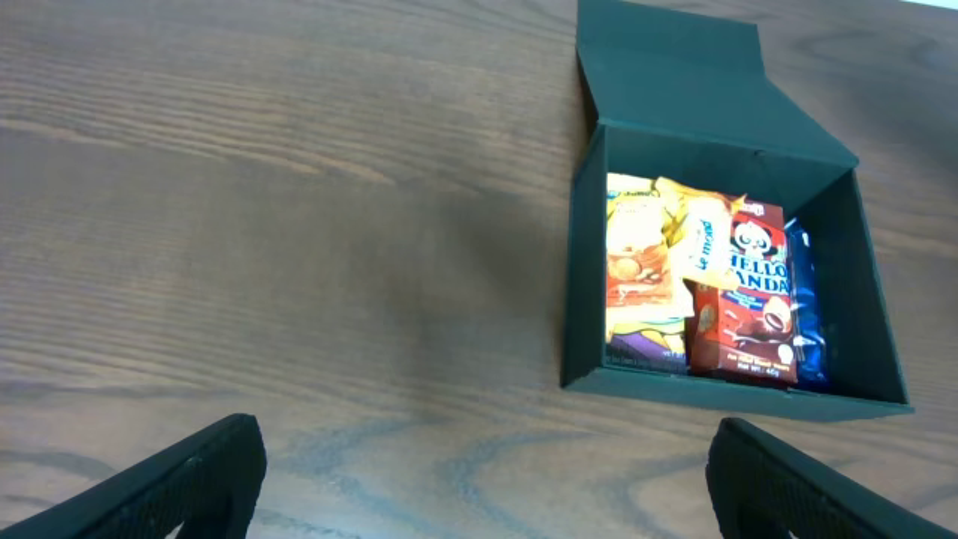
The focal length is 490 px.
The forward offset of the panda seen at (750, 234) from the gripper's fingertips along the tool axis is 10.6 inches.
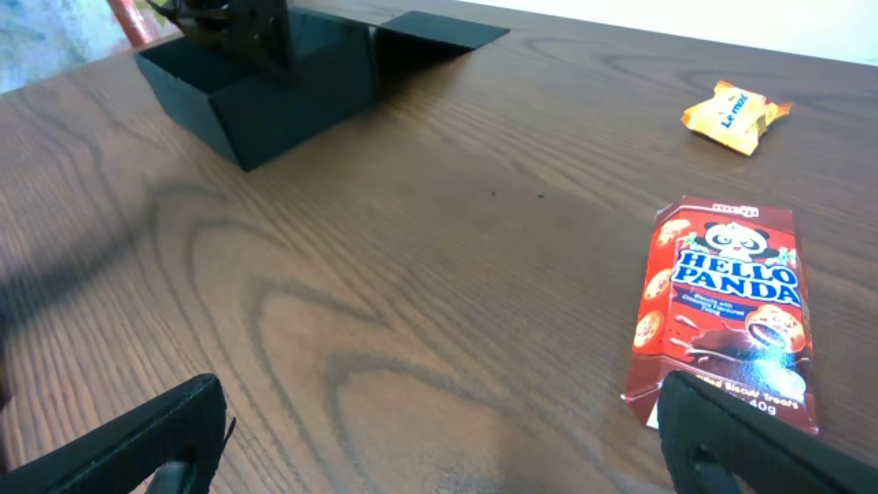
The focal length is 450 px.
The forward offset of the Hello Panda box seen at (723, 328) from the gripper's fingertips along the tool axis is 4.0 inches.
